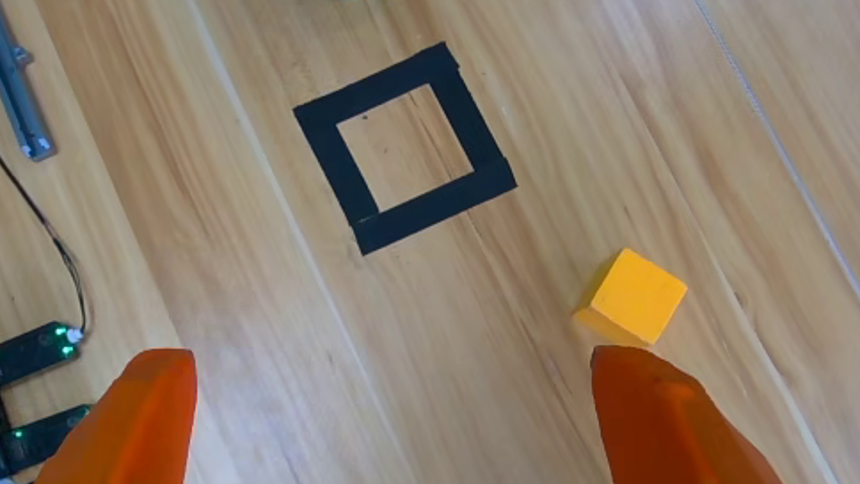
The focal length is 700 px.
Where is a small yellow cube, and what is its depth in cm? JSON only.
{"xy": [629, 301], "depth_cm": 36.9}
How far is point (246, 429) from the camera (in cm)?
40.5
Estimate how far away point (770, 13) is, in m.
0.426
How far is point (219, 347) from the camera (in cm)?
41.1
